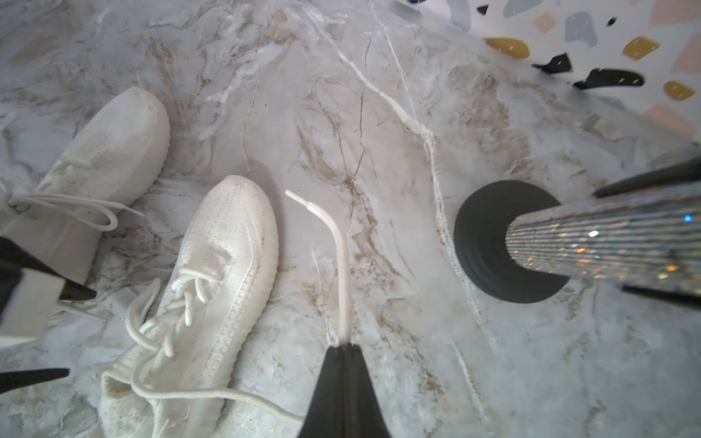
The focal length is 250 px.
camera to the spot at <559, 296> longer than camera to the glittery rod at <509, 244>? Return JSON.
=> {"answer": true}
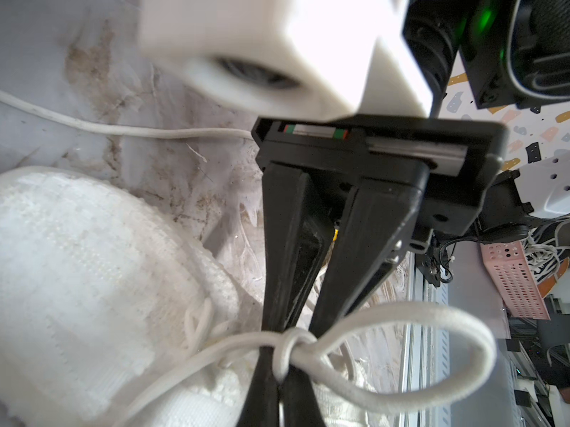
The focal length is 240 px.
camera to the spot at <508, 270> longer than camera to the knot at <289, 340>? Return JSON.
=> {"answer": true}
